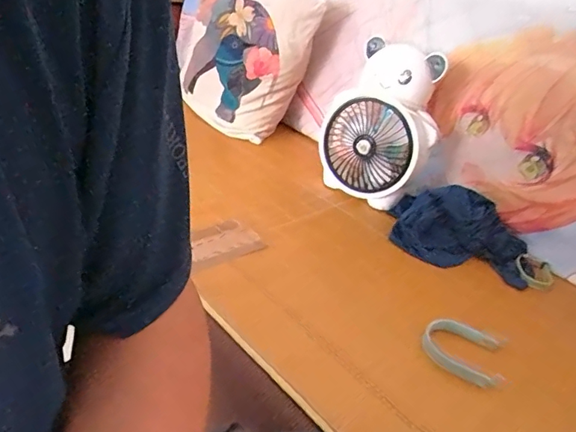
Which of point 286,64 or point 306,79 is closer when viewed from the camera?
point 286,64

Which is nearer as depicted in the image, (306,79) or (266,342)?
(266,342)

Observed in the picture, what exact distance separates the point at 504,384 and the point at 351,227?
365mm

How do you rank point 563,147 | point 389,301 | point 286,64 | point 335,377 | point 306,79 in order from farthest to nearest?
point 306,79 → point 286,64 → point 563,147 → point 389,301 → point 335,377

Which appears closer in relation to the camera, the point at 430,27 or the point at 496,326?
the point at 496,326

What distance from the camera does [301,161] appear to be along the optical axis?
106.2 centimetres

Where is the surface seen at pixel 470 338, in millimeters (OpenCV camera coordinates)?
(257, 172, 657)

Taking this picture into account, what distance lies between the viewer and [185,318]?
0.339 m

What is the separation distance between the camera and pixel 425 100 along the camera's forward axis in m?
0.890

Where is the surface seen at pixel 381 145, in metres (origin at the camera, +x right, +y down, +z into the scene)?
(0.187, -0.141, 0.933)

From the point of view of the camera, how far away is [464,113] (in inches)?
36.14

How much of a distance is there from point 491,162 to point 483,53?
0.201m

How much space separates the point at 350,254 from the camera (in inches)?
30.23

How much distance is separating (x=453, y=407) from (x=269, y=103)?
78.9 centimetres

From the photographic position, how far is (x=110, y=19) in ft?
0.631

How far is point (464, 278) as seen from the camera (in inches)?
31.03

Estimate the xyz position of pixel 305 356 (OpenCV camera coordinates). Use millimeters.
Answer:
(22, 175, 582)

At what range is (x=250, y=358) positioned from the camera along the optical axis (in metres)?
0.548

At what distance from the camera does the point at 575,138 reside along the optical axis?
30.57 inches

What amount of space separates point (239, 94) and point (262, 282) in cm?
60.4

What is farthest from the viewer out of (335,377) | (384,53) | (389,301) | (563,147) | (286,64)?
(286,64)

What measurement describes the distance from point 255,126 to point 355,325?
0.649 metres

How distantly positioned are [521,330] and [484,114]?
40.9 cm
